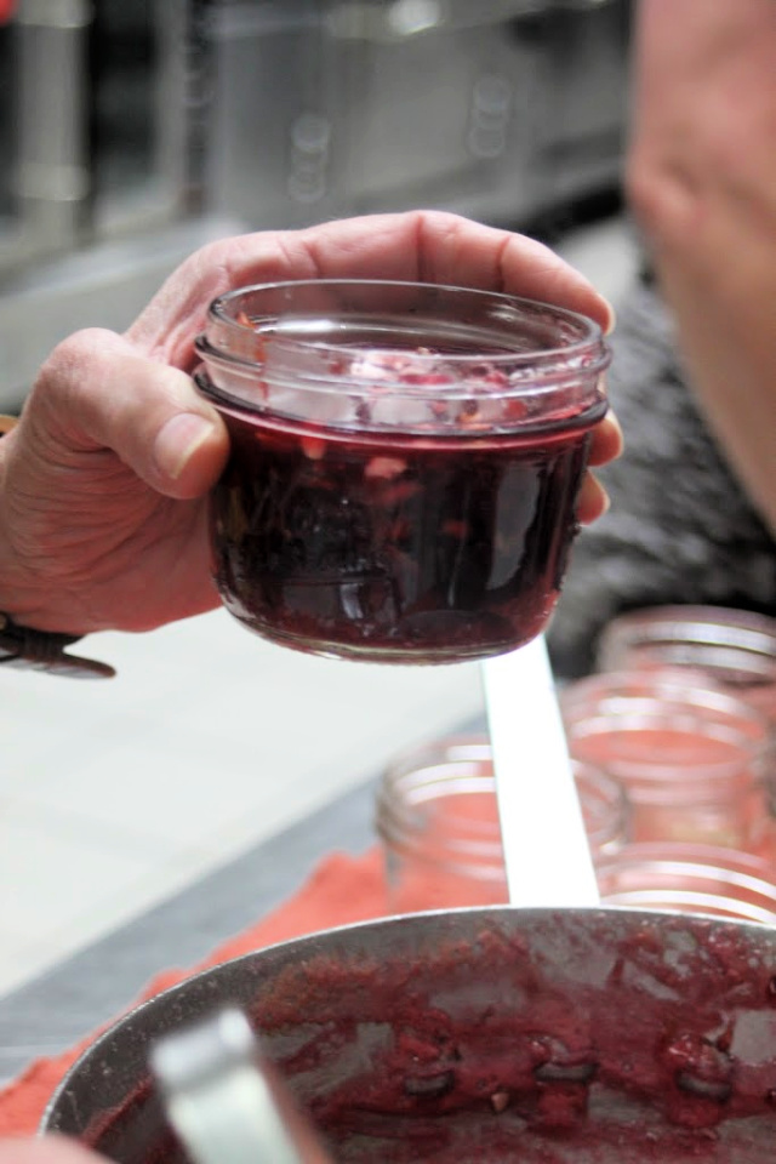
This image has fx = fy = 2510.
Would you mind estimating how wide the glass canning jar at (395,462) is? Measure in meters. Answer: 0.089
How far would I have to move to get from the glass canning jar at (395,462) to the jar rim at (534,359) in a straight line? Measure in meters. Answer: 0.039
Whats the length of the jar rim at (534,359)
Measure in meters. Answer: 0.090
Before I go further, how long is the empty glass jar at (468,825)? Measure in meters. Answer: 0.077
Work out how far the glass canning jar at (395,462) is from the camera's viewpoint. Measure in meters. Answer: 0.542
